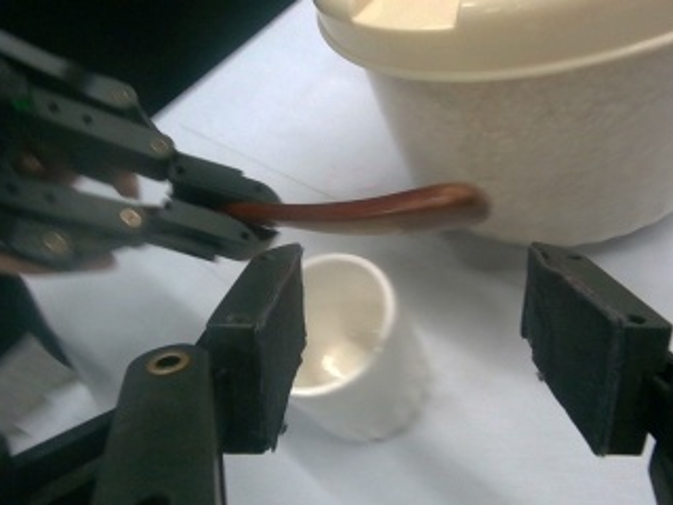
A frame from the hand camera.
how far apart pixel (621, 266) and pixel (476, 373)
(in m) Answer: About 0.090 m.
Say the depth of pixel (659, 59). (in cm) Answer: Roughly 13.2 cm.
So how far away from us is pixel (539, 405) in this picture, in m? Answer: About 0.195 m from the camera.
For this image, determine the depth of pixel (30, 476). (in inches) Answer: The camera is 2.4 in from pixel (30, 476).
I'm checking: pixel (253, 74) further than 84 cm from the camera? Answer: No
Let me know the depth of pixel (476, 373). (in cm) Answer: Roughly 21.4 cm from the viewpoint.
